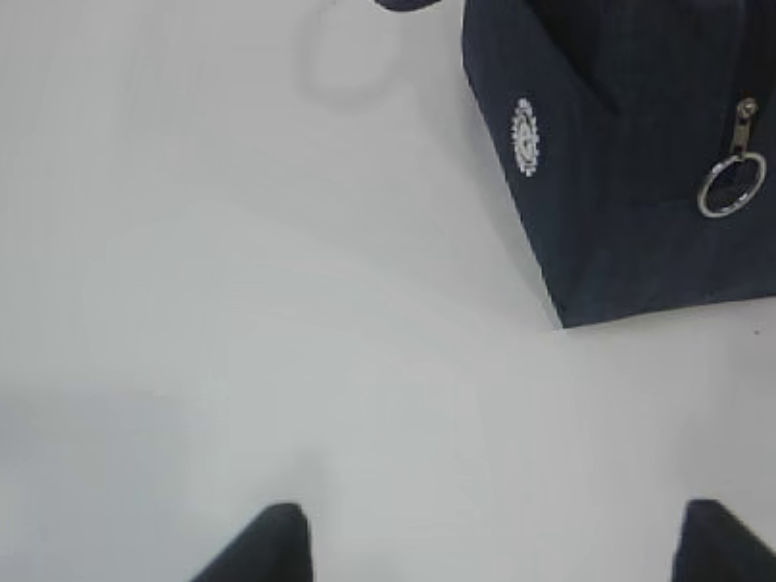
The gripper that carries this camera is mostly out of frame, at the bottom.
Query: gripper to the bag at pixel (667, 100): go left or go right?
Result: Hmm, right.
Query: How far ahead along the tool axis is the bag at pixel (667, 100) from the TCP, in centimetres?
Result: 26.0cm more.
